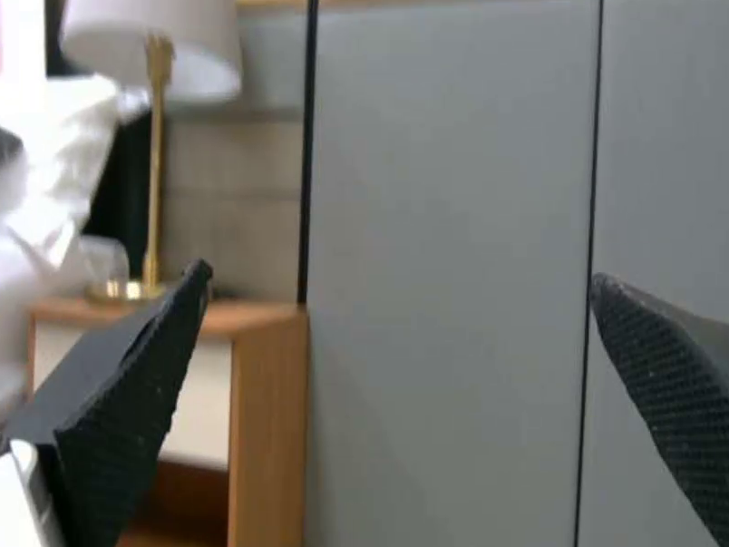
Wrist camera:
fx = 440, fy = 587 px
The camera depth at the point at column 375, row 163 is 905mm.
The distance from the camera to the point at column 74, row 176 is 883mm.
The point at column 471, row 188 appears at a camera distance of 861mm.
Relative to the camera, the point at column 558, row 262 sits at a depth of 823mm.
The direct distance between the point at column 549, row 20 and the point at column 422, row 172 works out to 310mm.
In camera coordinates, the point at column 549, row 20 has a depth of 827mm.
Straight-line distance, the point at column 558, row 262 to the point at column 471, row 188: 191mm.
The depth of the point at column 422, row 172 is 884mm.
